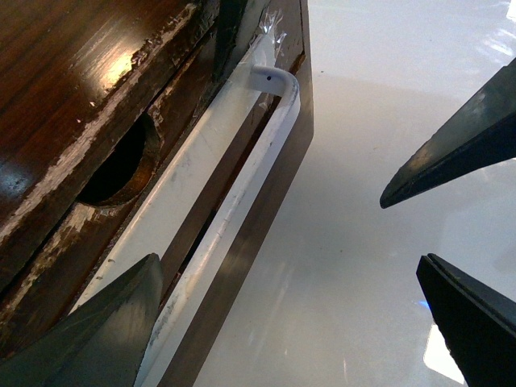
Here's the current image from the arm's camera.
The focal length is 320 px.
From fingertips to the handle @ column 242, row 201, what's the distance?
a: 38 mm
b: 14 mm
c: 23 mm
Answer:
a
